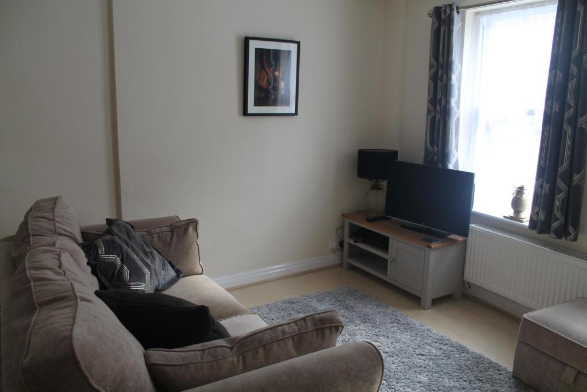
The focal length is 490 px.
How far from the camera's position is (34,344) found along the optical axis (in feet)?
3.75

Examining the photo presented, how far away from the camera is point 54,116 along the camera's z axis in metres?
3.10

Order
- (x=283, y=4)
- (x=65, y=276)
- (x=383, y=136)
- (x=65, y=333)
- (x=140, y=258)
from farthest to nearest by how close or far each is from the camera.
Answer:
(x=383, y=136) > (x=283, y=4) > (x=140, y=258) > (x=65, y=276) > (x=65, y=333)

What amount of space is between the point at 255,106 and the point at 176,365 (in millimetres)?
2653

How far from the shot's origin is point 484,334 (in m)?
3.27

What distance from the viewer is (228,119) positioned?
3.71 m

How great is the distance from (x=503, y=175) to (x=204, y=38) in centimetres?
240

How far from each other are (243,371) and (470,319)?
2.48 meters

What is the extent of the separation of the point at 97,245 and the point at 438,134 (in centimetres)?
264

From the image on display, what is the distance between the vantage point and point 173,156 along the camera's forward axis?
354 centimetres

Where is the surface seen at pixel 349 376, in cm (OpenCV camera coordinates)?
(17, 53, 145)

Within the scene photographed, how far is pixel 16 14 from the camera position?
2898 millimetres

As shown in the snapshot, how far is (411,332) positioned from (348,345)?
1848 mm

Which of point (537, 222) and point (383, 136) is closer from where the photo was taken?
point (537, 222)

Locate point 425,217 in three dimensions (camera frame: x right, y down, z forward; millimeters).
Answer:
(1021, 165, 3793)

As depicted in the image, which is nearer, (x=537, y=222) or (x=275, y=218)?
(x=537, y=222)

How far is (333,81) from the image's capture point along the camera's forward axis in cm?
418

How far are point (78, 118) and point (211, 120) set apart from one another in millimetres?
917

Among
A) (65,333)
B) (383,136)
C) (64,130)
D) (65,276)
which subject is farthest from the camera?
(383,136)

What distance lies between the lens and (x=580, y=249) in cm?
309

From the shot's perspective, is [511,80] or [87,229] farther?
[511,80]

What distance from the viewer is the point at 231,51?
363 cm

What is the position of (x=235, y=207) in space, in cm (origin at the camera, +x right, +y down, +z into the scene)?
(-46, 9, 389)
